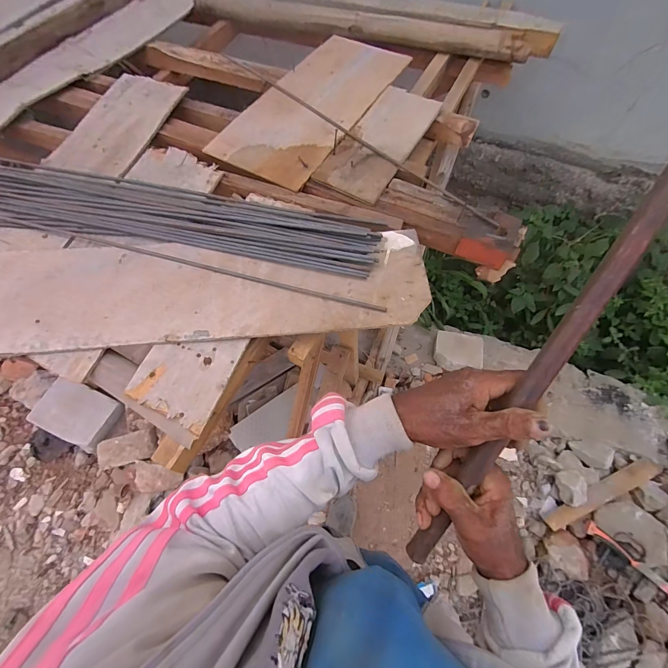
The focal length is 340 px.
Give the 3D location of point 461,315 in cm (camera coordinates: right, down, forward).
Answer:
(78.5, -11.6, 209.8)

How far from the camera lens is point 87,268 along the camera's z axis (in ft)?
2.083

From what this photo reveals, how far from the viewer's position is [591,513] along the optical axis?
4.247 ft

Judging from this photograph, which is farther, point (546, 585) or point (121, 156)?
point (546, 585)

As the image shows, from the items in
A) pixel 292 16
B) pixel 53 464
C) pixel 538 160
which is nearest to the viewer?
pixel 292 16

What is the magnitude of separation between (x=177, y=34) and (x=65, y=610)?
56.25 inches

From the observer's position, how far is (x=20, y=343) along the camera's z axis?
1.911 ft

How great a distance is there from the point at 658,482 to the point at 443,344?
98.5cm

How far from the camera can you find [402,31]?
1.094 meters

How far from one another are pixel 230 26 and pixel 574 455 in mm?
2115

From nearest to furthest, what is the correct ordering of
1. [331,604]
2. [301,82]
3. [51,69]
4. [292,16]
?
[331,604]
[301,82]
[51,69]
[292,16]

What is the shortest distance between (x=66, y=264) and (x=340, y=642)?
748mm

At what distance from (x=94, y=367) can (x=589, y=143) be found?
204.3 cm

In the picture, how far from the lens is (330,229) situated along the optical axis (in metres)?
0.636

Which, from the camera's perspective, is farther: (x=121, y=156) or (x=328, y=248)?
(x=121, y=156)

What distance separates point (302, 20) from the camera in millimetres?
1107

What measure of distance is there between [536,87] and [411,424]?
1.813 meters

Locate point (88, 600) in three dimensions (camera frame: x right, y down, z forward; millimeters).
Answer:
(-171, 186, 239)

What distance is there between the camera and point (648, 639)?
112.6 cm

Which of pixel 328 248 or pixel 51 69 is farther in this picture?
pixel 51 69

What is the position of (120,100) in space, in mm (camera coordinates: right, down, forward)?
(-528, -576, 846)

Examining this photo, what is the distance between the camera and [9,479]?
4.716 ft

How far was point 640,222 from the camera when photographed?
247 millimetres
